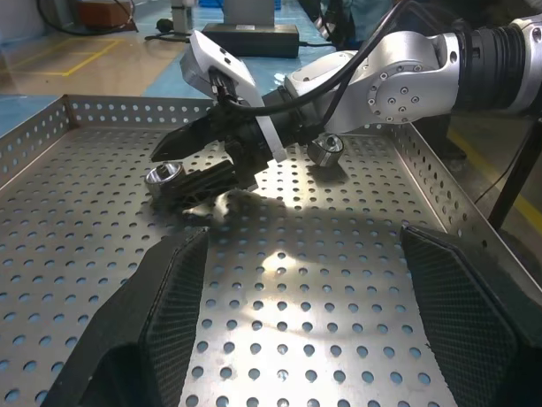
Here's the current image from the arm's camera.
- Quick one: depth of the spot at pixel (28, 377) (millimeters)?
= 172
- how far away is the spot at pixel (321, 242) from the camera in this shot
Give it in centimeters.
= 26.3
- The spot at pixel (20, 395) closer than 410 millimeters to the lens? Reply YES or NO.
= YES
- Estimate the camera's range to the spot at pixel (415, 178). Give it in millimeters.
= 340
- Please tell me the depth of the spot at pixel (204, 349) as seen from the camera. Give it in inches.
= 7.4
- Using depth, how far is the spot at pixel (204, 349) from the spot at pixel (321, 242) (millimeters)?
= 117
